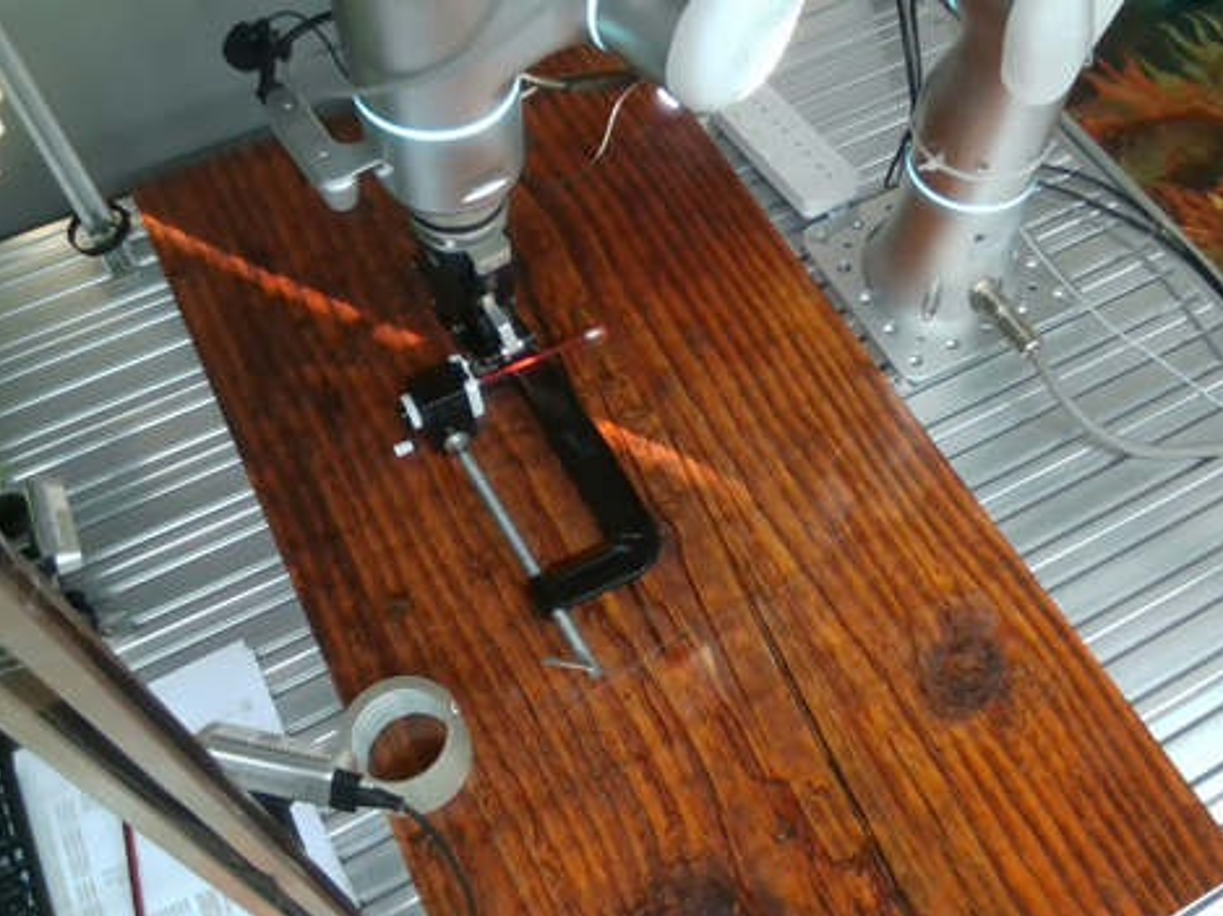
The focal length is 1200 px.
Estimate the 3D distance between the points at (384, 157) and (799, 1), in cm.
26.5
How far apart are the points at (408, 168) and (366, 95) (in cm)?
5.3
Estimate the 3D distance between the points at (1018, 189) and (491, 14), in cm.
60.9
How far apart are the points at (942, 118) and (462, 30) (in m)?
0.534
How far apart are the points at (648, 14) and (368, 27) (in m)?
0.148
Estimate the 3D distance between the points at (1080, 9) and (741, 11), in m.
0.405
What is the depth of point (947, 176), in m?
1.084
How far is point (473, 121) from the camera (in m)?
0.701
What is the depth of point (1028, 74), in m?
0.963
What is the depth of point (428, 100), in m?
0.677
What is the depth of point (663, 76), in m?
0.672
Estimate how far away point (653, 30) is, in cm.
65.4
